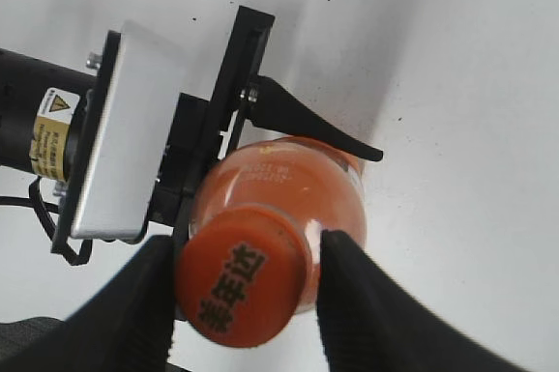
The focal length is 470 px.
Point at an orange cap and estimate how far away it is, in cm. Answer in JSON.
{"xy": [242, 269], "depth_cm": 10.2}
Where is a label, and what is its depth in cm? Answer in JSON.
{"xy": [59, 103], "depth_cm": 21.4}
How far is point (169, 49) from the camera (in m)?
0.154
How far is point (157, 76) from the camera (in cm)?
15.1
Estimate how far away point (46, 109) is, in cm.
21.3
